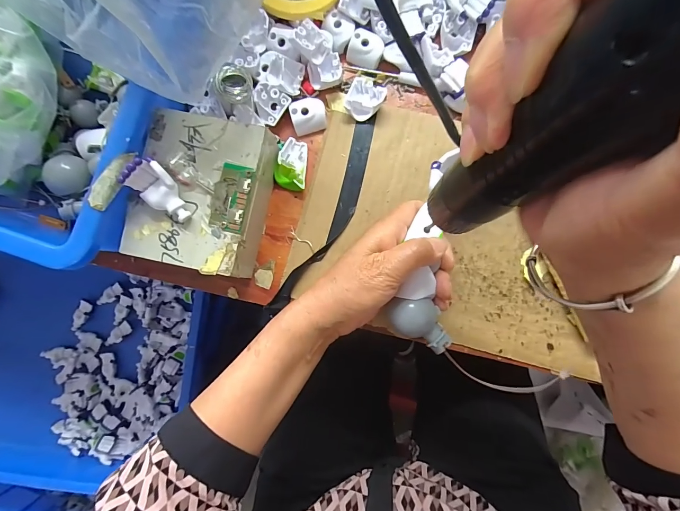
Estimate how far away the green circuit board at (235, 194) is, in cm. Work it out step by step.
Edges: (239, 165), (222, 230)
True size ≈ 5.2 cm
Apparent size = sqrt((239 - 222)^2 + (230 - 165)^2) = 67 px
Focal length ≈ 340 px
Distance from the camera = focal length * true size / apparent size = 340 * 5.2 / 67 = 26.4 cm
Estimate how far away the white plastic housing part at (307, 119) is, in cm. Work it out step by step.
Edges: (303, 98), (314, 133)
True size ≈ 3.3 cm
Apparent size = sqrt((314 - 303)^2 + (133 - 98)^2) = 37 px
Distance from the camera = focal length * true size / apparent size = 340 * 3.3 / 37 = 30.3 cm
